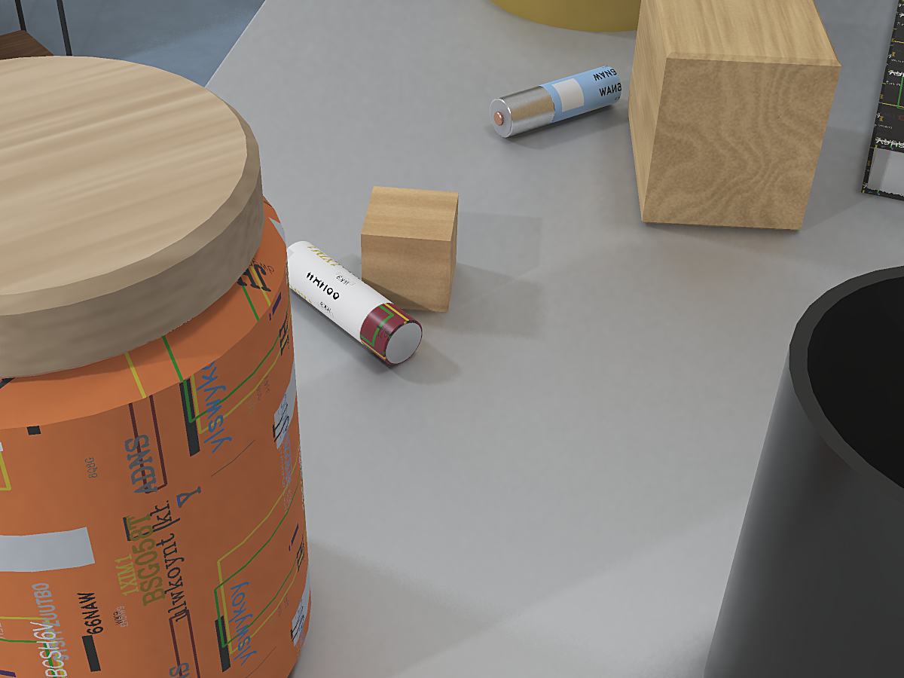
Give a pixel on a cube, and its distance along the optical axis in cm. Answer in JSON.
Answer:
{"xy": [410, 246], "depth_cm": 35.0}

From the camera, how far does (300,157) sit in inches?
16.91

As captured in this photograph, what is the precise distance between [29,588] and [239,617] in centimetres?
4.3

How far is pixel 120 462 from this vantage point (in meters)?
0.189

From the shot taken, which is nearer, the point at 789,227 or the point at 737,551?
the point at 737,551

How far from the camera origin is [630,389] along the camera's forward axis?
0.340m

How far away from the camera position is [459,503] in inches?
12.02

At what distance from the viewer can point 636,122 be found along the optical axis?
16.98 inches

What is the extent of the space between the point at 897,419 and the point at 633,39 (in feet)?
0.961

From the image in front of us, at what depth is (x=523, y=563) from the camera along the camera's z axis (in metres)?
0.291

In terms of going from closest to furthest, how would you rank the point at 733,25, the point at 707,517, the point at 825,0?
1. the point at 707,517
2. the point at 733,25
3. the point at 825,0

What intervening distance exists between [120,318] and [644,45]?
284 mm

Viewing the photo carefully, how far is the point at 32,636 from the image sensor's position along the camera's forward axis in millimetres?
208

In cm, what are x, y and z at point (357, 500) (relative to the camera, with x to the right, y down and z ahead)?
(-2.3, 4.0, 30.5)

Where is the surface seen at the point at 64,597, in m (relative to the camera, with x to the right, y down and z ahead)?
(-0.064, 0.043, 0.203)

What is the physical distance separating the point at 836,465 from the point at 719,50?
0.206m

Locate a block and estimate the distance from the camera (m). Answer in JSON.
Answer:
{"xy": [729, 110], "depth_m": 0.375}

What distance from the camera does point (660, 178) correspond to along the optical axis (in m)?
0.391

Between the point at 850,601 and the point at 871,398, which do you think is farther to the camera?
the point at 871,398
